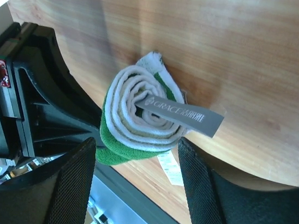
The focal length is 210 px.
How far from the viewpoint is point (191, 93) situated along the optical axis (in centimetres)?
15.8

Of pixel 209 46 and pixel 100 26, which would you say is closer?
pixel 209 46

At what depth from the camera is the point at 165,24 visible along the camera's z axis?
13.9 centimetres

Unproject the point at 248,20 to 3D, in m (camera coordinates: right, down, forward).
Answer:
(0.048, -0.045, 0.105)

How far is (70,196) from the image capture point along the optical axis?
0.300 ft

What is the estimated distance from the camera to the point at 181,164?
0.144 m

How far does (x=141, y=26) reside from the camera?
153 millimetres

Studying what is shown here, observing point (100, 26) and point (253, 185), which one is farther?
point (100, 26)

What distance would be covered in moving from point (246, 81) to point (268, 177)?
77mm

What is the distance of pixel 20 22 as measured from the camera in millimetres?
307

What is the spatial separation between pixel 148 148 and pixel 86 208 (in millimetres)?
51

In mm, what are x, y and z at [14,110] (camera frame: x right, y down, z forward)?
(-96, -1, 144)

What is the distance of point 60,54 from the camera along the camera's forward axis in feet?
0.578

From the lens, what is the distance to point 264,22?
101 mm

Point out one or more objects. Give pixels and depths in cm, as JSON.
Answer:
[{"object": "white care tag", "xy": [170, 167], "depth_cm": 23.7}, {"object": "grey label", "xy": [185, 115], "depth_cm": 12.5}]

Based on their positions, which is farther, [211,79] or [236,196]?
[211,79]

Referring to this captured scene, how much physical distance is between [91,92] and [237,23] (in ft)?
0.683

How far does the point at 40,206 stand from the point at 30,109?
10.7cm
